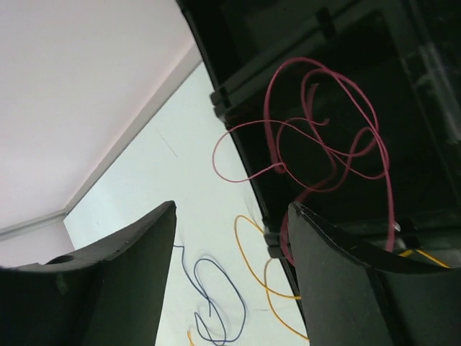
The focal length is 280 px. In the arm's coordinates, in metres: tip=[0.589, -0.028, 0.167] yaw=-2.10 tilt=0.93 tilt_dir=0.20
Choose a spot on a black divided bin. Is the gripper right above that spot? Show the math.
Black divided bin: pixel (397, 47)
Where the gripper would land: (338, 164)
Offset right in the image ≈ 0.057 m
Offset up in the image ≈ 0.079 m
Image right, in the arm's axes = (cos(yaw), sin(yaw)) = (cos(-2.10), sin(-2.10)) = (-0.505, -0.863)
Image up, in the arm's axes = (-sin(yaw), cos(yaw)) = (0.863, -0.505)
Move = offset right × image right + offset up × image up = 0.057 × (-0.505, -0.863) + 0.079 × (0.863, -0.505) = (0.039, -0.089) m
Target = tip + move = (0.589, -0.028) + (0.039, -0.089) = (0.628, -0.117) m
Length of the move = √(0.039² + (-0.089)²) = 0.097 m
Lined up (within 0.02 m)? 0.097 ≥ 0.02, so no
